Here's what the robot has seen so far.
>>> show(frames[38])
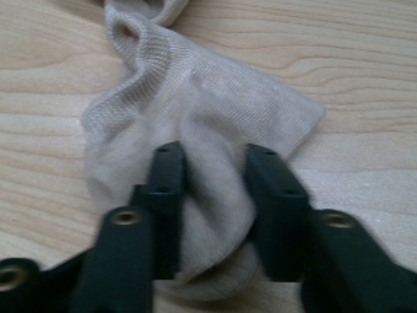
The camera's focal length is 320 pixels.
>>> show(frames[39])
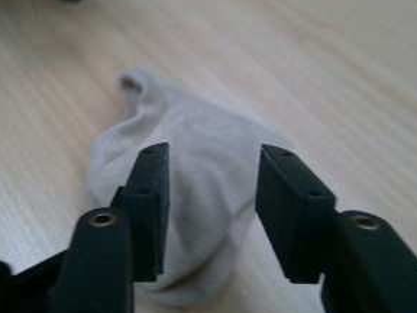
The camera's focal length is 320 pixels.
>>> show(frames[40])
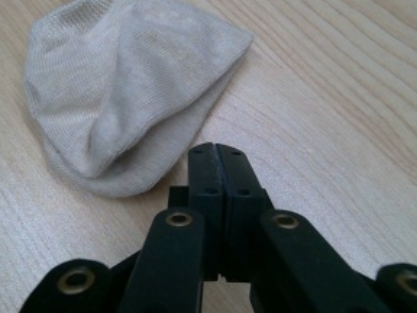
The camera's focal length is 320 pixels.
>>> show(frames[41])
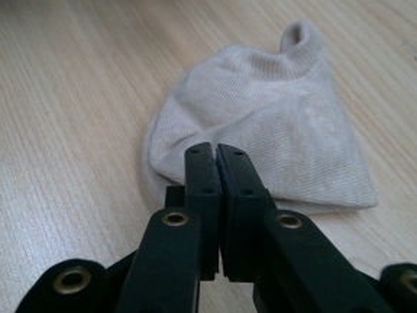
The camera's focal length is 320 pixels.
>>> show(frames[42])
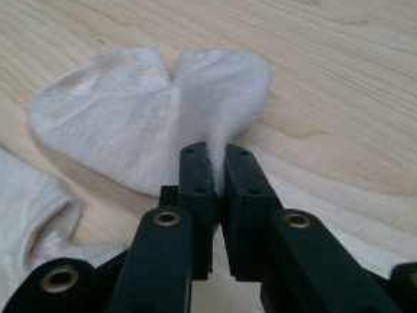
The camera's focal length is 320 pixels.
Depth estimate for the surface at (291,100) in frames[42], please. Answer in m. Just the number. 0.17
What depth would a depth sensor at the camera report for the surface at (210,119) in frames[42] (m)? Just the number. 0.12
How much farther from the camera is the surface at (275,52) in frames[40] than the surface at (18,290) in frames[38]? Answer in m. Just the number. 0.09
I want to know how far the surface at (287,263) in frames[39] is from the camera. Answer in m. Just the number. 0.08
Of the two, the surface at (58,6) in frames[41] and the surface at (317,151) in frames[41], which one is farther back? surface at (58,6) in frames[41]
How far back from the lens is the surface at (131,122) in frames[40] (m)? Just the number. 0.10
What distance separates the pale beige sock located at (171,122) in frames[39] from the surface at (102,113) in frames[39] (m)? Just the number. 0.04
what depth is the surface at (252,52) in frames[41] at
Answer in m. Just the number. 0.14
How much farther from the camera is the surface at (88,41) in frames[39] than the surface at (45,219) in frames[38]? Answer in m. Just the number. 0.08
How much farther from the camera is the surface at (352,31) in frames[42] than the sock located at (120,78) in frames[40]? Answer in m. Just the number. 0.08
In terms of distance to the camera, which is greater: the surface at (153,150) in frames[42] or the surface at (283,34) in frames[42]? surface at (283,34) in frames[42]
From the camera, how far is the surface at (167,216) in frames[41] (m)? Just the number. 0.07
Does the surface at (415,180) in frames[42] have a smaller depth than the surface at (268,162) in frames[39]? No.
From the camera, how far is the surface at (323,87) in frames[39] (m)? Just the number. 0.18
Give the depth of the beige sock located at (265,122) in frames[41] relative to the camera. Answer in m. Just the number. 0.11
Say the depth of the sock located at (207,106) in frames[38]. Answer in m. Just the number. 0.11
